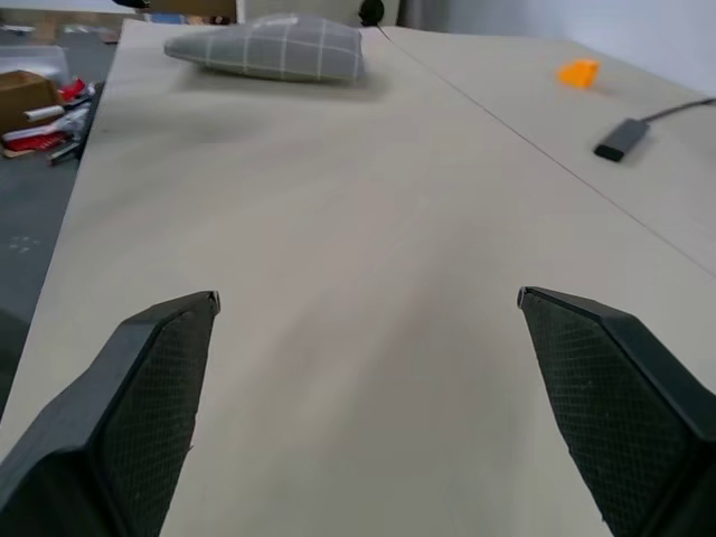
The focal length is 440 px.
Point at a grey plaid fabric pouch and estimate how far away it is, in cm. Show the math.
Pixel: (280, 47)
Edge pixels: (165, 46), (360, 46)
Span in the image = 360 - 165 = 195 px
Actual span: about 20.5 cm
Depth = focal length * actual span / span in the image = 440 * 20.5 / 195 = 46.3 cm
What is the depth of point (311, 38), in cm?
45.3
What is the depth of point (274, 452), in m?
0.152
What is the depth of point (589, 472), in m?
0.076
